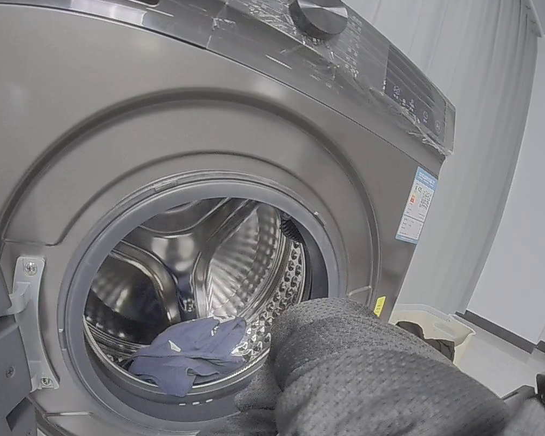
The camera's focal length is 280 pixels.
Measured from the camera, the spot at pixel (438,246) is 152.5 cm away.
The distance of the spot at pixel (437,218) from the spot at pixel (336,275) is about 138.4 cm.
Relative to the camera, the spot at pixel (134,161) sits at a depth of 22.6 cm.
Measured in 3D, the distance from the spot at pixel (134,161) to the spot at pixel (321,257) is 22.5 cm.
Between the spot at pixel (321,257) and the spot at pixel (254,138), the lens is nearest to the spot at pixel (254,138).
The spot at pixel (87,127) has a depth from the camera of 19.9 cm.
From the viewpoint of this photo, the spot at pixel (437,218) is 143.5 cm away.
